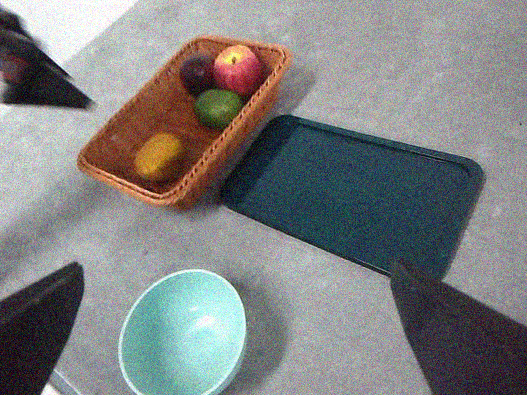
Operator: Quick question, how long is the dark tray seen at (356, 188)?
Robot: Roughly 27.0 centimetres.
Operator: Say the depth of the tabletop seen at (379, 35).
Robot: Roughly 64.2 centimetres.
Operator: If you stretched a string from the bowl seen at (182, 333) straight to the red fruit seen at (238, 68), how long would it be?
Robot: Roughly 33.9 centimetres.
